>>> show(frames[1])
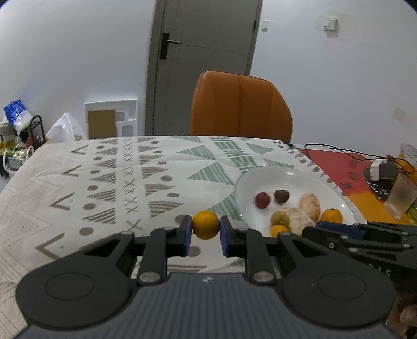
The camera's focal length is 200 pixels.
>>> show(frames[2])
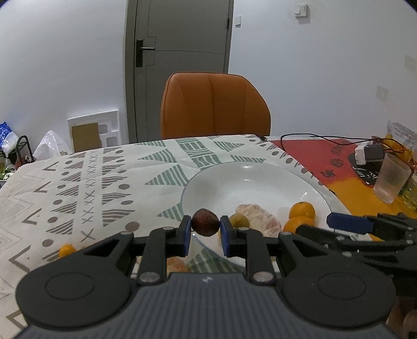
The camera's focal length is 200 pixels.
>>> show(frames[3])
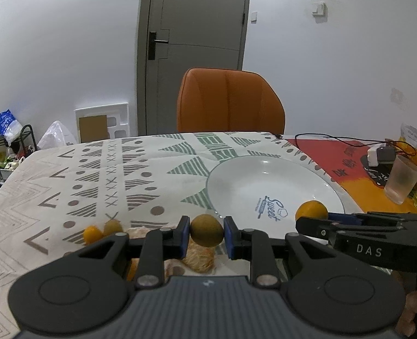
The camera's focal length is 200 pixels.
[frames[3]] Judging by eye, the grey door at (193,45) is 139.1 cm from the camera.
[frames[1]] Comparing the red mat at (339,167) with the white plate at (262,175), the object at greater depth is the red mat.
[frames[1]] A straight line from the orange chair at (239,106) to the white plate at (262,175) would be 51.9 cm long.
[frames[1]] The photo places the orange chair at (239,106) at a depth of 75.0 cm.
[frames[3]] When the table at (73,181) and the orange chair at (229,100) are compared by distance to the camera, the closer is the table.
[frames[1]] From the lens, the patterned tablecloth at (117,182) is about 28.7 cm away.
